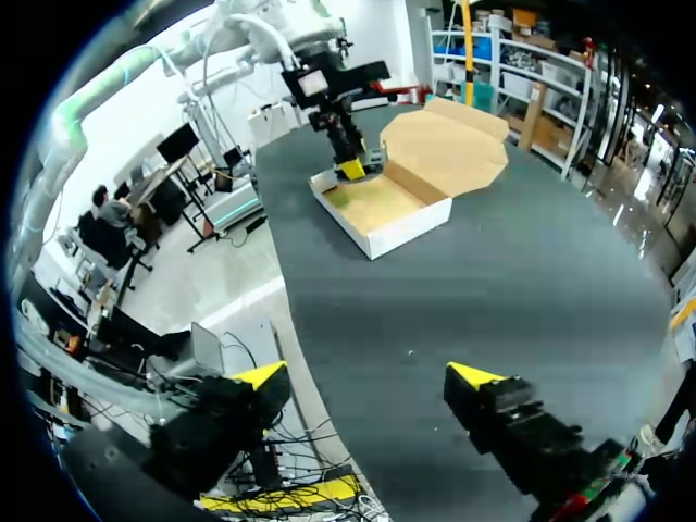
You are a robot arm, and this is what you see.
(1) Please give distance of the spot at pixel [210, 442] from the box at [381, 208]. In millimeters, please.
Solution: 363
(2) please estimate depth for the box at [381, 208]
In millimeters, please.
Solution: 358
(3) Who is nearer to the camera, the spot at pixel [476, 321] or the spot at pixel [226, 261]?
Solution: spot at pixel [476, 321]
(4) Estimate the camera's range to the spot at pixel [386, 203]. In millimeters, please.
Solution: 363
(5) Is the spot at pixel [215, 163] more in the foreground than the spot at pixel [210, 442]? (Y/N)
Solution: N
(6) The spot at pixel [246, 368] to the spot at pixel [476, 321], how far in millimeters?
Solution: 1008
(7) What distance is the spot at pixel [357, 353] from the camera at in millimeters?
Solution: 236
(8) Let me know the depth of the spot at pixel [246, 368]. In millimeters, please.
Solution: 894
